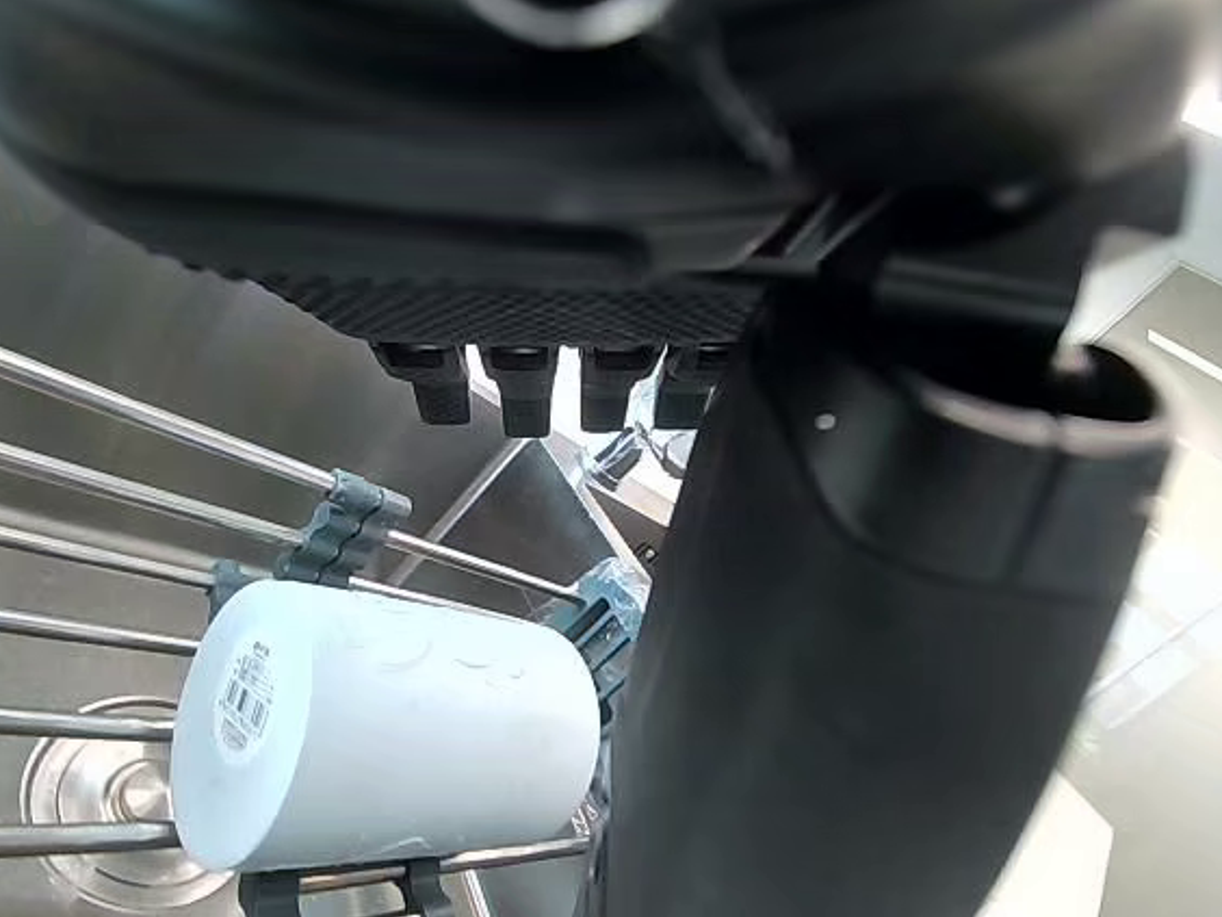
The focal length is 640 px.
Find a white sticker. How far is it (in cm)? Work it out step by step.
Pixel: (245, 696)
Opposite edges: (244, 642), (244, 759)
Size in the image = 759 − 642 = 117 px
Actual size ≈ 3.1 cm
Depth = focal length × actual size ÷ size in the image = 640 × 3.1 ÷ 117 = 17.0 cm
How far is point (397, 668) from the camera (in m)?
0.177
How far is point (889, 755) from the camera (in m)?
0.051
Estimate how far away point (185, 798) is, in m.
0.187
